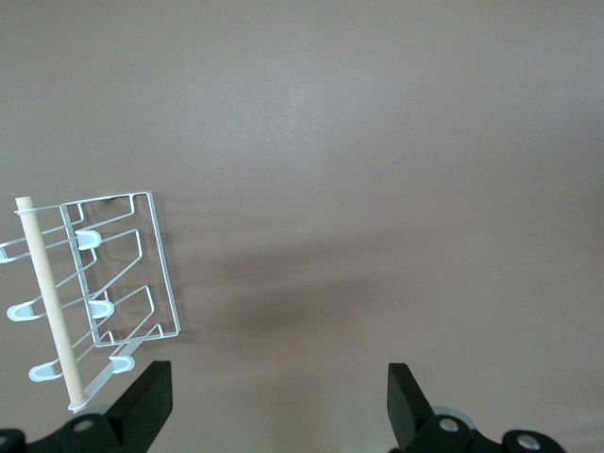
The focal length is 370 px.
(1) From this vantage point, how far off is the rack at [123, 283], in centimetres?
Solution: It's 56.1 centimetres away.
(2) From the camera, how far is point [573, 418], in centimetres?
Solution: Around 63.6 centimetres.
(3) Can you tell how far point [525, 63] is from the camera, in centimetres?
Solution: Point [525, 63] sits about 52.1 centimetres away.
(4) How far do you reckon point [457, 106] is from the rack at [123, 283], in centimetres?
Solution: I'd say 56.7 centimetres.
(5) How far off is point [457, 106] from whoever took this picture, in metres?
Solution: The depth is 0.529 metres.
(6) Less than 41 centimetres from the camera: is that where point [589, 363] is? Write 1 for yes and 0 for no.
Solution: 0
